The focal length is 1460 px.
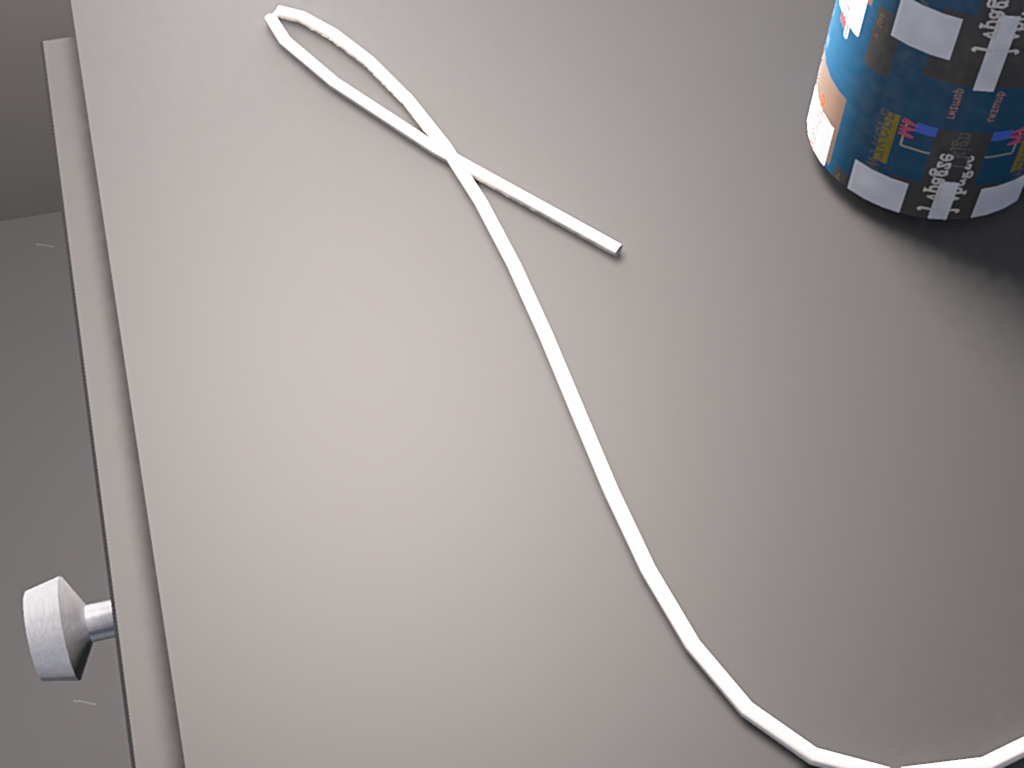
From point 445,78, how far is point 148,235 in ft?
0.31

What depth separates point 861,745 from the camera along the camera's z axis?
0.28m

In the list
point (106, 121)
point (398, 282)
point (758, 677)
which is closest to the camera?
point (758, 677)

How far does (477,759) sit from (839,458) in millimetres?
108

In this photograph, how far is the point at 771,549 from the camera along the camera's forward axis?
31.2 cm

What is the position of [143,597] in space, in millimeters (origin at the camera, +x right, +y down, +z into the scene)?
(-81, 47, 318)

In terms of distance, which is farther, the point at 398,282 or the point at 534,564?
the point at 398,282

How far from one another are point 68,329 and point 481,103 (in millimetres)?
766

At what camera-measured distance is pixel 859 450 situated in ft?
1.08

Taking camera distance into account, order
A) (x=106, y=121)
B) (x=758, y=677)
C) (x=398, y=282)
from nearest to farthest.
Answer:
1. (x=758, y=677)
2. (x=398, y=282)
3. (x=106, y=121)

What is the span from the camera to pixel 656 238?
36.7cm

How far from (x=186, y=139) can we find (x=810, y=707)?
217mm

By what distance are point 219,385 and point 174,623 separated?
0.06 m

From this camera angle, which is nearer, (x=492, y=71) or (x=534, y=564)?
(x=534, y=564)

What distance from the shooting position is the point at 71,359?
3.518 feet

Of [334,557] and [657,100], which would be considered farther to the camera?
[657,100]

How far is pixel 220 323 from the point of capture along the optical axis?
34.7 cm

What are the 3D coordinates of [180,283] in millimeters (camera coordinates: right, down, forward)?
(-81, -24, 355)

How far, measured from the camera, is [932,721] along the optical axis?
0.948ft

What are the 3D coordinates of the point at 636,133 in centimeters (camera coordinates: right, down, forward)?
(3.3, -6.7, 39.1)

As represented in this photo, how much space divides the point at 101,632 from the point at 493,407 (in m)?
0.13

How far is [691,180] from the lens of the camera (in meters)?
0.38

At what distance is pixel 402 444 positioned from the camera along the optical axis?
327mm
